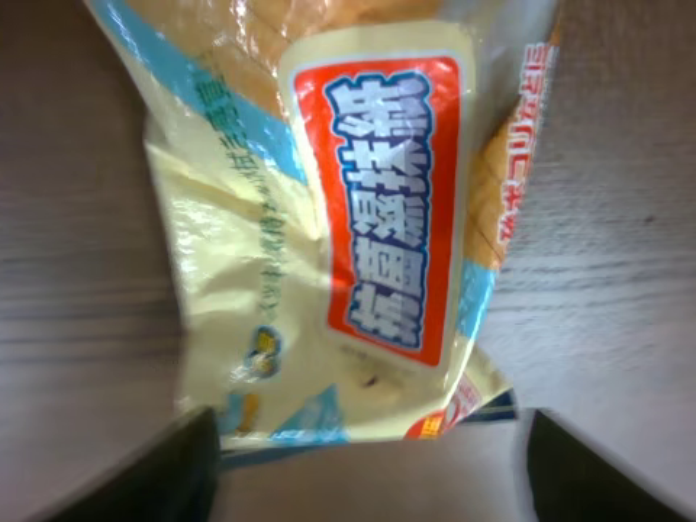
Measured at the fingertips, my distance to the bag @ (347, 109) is 0.077 meters.
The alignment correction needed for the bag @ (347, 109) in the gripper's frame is 0.006 meters left and 0.056 meters up.
